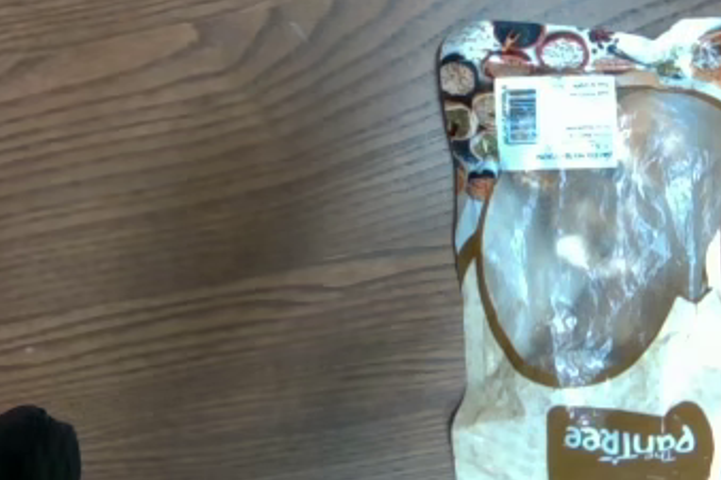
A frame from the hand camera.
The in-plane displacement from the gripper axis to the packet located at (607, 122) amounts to 87 millimetres to the right and 20 millimetres down.
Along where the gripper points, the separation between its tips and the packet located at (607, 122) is 195 millimetres.
